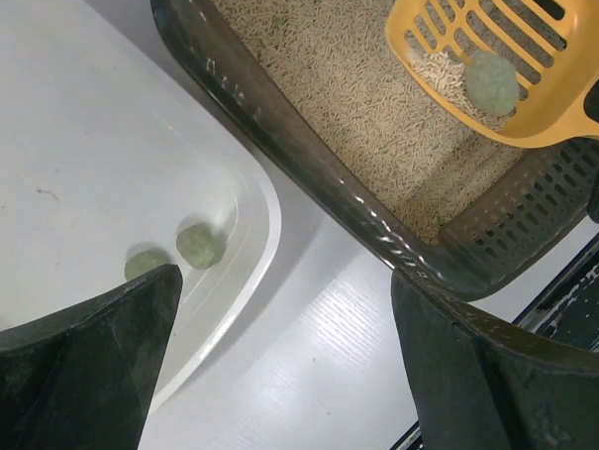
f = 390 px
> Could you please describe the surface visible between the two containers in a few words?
A shiny, light grey surface
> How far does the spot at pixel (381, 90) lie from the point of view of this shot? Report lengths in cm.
approx. 31.8 cm
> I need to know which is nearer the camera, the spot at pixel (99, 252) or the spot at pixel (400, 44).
the spot at pixel (400, 44)
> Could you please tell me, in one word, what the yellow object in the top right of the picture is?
Scoop
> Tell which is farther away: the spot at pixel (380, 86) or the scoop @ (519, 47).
the spot at pixel (380, 86)
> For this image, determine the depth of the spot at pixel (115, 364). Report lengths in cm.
approx. 10.5 cm
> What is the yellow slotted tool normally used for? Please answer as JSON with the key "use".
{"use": "sifting and scooping clumps out of litter"}
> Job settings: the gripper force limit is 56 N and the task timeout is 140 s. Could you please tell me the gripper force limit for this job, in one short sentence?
The gripper force limit is 56 N.
